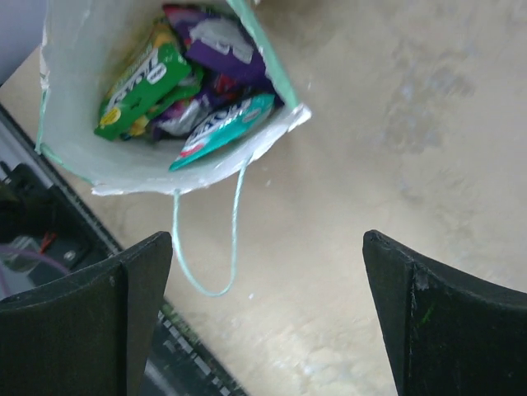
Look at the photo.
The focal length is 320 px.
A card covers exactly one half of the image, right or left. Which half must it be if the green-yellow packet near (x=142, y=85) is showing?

right

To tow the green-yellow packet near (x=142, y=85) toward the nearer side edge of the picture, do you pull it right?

no

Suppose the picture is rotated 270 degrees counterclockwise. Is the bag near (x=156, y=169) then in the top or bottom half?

top

